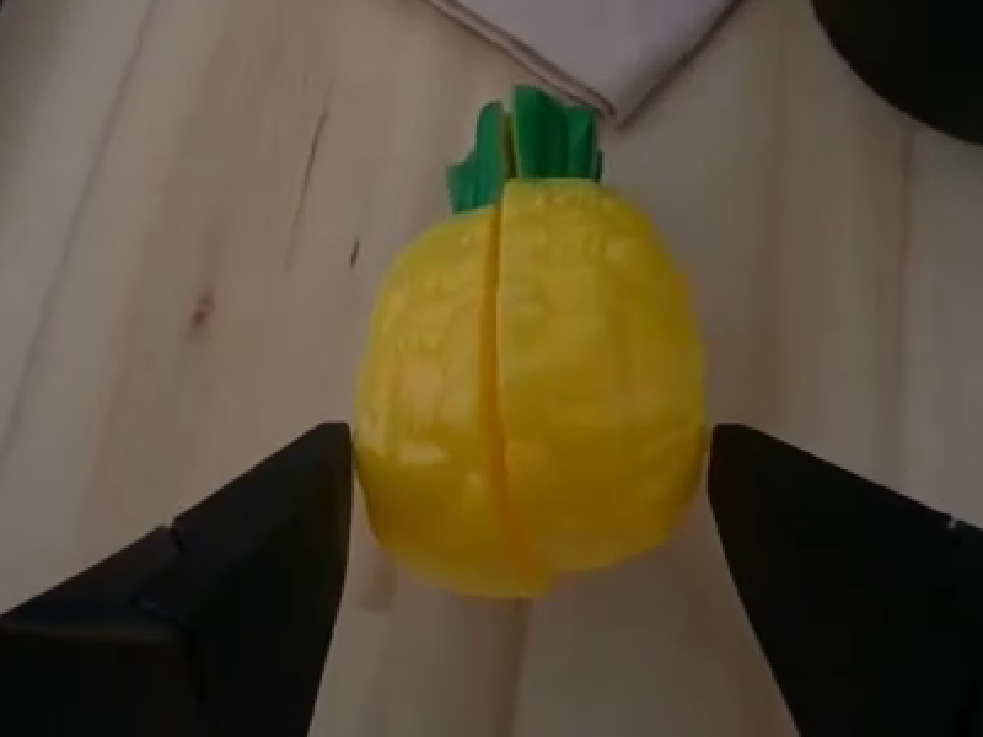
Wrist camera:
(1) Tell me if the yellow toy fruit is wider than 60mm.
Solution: No
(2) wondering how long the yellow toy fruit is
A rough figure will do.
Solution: Estimated 73mm.
